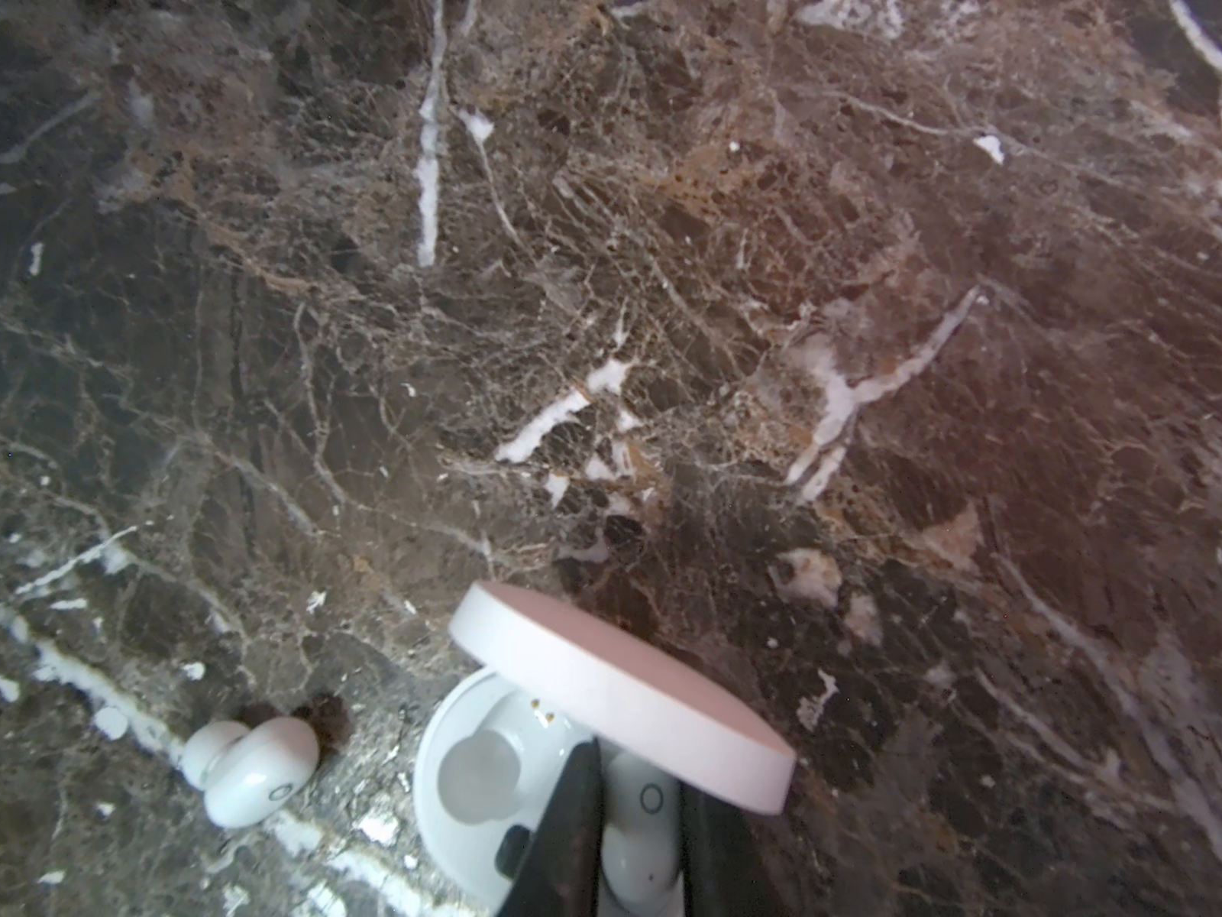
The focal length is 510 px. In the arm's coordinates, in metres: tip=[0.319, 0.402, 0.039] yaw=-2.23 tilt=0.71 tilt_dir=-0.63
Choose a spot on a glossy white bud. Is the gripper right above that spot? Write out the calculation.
Glossy white bud: pixel (643, 826)
Going straight down, the gripper lands at: (630, 769)
Gap right in the picture ~ 0.003 m
Gap up in the picture ~ -0.005 m
Picture right, in the arm's axes = (cos(yaw), sin(yaw)) = (cos(-2.23), sin(-2.23)) = (-0.612, -0.790)
Picture up, in the arm's axes = (-sin(yaw), cos(yaw)) = (0.790, -0.612)
Move = gap right * picture right + gap up * picture up = 0.003 * (-0.612, -0.790) + (-0.005) * (0.790, -0.612) = (-0.006, 0.001) m
Target = tip + move = (0.319, 0.402) + (-0.006, 0.001) = (0.313, 0.403) m
Distance to move = sqrt((-0.006)**2 + 0.001**2) = 0.006 m
Lined up (within 0.02 m)? 0.006 < 0.02, so yes
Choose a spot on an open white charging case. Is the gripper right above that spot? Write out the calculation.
Open white charging case: pixel (437, 793)
Going straight down, the gripper lands at: (630, 769)
Gap right in the picture ~ -0.037 m
Gap up in the picture ~ -0.005 m
Picture right, in the arm's axes = (cos(yaw), sin(yaw)) = (cos(-2.23), sin(-2.23)) = (-0.612, -0.790)
Picture up, in the arm's axes = (-sin(yaw), cos(yaw)) = (0.790, -0.612)
Move = gap right * picture right + gap up * picture up = -0.037 * (-0.612, -0.790) + (-0.005) * (0.790, -0.612) = (0.019, 0.032) m
Target = tip + move = (0.319, 0.402) + (0.019, 0.032) = (0.338, 0.434) m
Distance to move = sqrt(0.019**2 + 0.032**2) = 0.037 m
Lined up (within 0.02 m)? 0.037 >= 0.02, so no
